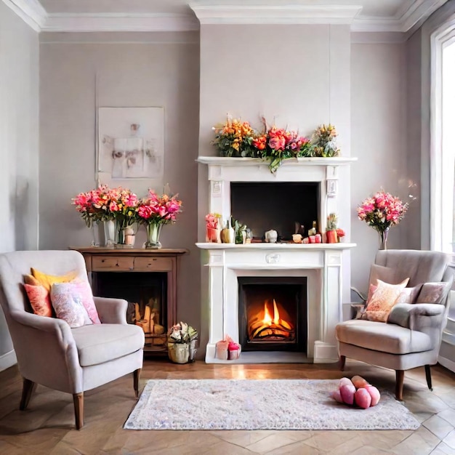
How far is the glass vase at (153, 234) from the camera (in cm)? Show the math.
Opposite edges: (154, 222), (153, 249)
Physical span ~ 24.2 cm
Span in the image = sqrt((154 - 153)**2 + (249 - 222)**2) = 27 px
Focal length ~ 480 px
Distance from the camera = focal length * physical span / span in the image = 480 * 24.2 / 27 = 430.2 cm
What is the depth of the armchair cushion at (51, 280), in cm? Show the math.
Opposite edges: (30, 273), (76, 277)
Physical span ~ 31.4 cm
Span in the image = sqrt((76 - 30)**2 + (277 - 273)**2) = 46 px
Distance from the camera = focal length * physical span / span in the image = 480 * 31.4 / 46 = 327.7 cm
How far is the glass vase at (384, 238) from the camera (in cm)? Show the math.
Opposite edges: (386, 228), (383, 249)
Physical span ~ 20.2 cm
Span in the image = sqrt((386 - 383)**2 + (249 - 228)**2) = 21 px
Distance from the camera = focal length * physical span / span in the image = 480 * 20.2 / 21 = 461.7 cm
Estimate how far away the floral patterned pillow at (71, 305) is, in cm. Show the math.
Opposite edges: (58, 283), (77, 327)
Physical span ~ 32.1 cm
Span in the image = sqrt((77 - 58)**2 + (327 - 283)**2) = 48 px
Distance from the camera = focal length * physical span / span in the image = 480 * 32.1 / 48 = 321.0 cm
